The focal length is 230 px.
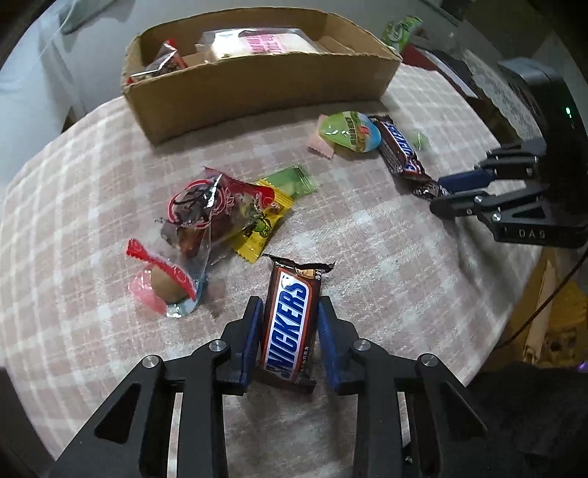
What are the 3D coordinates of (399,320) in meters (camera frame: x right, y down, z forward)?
(0.075, 0.052, 0.136)

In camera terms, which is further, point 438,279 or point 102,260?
point 438,279

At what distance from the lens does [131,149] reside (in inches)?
5.80

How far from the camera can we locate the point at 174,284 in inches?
4.35

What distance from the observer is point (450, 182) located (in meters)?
0.165

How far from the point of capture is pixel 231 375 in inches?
2.58

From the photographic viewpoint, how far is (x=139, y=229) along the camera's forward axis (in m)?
0.130

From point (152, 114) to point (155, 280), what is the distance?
0.382 ft

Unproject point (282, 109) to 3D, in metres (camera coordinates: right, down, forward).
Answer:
(-0.007, -0.124, 0.181)

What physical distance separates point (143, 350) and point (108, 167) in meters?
0.150

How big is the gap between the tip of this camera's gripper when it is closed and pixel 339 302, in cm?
3.1

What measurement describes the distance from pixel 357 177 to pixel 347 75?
100 mm

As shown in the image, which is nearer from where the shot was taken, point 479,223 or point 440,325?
point 440,325

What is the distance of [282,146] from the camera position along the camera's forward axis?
0.167 m

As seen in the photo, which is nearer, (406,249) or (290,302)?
(290,302)

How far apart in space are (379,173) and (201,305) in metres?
0.167

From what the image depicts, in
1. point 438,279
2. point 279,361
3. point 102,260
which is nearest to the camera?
point 279,361

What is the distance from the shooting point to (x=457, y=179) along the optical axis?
0.156 meters

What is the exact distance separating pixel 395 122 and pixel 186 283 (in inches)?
9.73

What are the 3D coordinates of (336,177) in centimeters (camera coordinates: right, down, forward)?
(3.6, -5.1, 16.5)

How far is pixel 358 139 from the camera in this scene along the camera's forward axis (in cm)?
16.1

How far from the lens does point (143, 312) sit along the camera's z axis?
114 millimetres

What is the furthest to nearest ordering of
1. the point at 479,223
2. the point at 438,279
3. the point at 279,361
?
1. the point at 479,223
2. the point at 438,279
3. the point at 279,361

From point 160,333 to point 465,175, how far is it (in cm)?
26.2

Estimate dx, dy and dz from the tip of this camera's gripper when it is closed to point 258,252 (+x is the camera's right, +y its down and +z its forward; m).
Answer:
(-0.019, -0.030, 0.006)

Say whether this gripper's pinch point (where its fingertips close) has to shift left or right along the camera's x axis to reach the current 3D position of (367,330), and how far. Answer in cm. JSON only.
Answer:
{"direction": "right", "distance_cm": 5.0}

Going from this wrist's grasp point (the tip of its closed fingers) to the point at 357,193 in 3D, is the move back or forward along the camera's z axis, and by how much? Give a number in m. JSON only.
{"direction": "forward", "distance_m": 0.033}
